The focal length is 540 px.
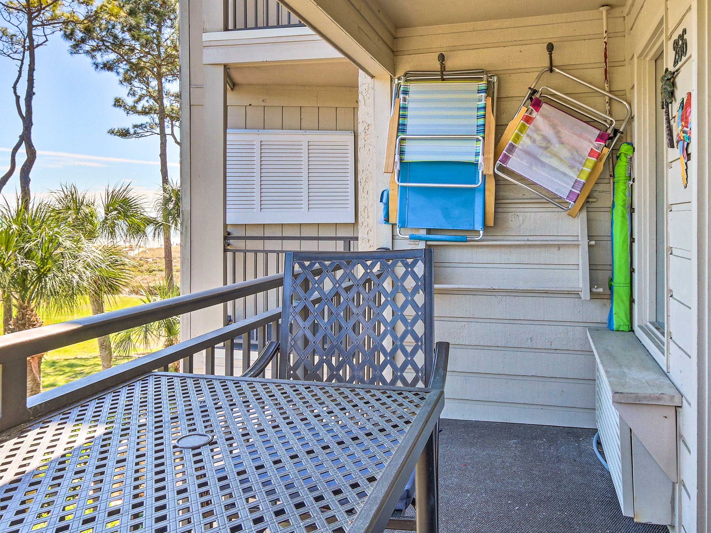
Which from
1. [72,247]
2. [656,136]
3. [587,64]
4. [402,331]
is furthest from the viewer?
[72,247]

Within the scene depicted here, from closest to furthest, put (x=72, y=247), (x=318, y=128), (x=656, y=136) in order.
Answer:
(x=656, y=136) → (x=318, y=128) → (x=72, y=247)

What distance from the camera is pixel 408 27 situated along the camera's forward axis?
3.43 m

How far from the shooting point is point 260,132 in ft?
19.1

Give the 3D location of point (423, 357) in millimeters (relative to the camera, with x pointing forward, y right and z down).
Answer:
(1710, 211, 280)

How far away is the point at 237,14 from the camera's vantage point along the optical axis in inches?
182

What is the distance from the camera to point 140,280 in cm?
899

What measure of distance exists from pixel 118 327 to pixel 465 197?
2328mm

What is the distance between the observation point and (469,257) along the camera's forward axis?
346 cm

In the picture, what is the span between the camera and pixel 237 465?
0.88m

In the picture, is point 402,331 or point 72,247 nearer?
point 402,331

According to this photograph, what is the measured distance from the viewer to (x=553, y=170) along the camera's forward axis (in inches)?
125

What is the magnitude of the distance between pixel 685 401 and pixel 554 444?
4.11ft

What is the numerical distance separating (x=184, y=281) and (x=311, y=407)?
3491mm

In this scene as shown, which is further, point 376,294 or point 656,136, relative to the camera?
point 656,136

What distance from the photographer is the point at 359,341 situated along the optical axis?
1.71 metres

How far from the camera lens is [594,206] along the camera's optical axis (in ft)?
10.7

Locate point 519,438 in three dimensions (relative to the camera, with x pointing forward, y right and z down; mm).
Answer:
(3223, 954, 990)

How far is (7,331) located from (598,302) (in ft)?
23.0

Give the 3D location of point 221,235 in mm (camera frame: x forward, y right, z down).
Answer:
(4318, -1064, -253)

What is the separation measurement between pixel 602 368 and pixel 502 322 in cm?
107

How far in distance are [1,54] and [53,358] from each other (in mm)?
6768

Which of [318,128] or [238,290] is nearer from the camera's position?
[238,290]
